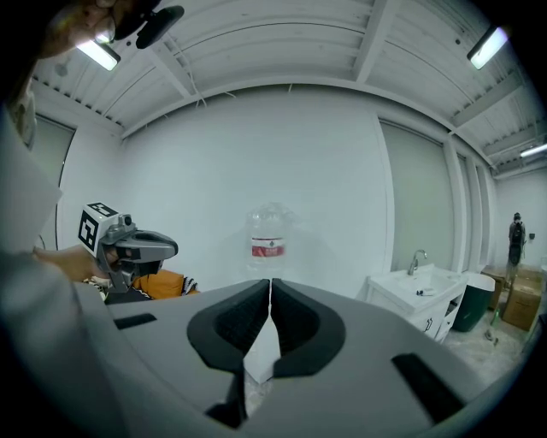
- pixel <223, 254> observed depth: 107.5 centimeters
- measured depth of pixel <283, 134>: 109.7 centimeters
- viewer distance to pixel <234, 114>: 117.8 centimeters
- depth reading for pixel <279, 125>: 110.9 centimeters
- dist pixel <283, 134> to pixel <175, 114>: 171.3 centimeters
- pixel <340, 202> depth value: 101.3 centimeters
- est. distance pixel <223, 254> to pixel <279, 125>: 132.5 centimeters
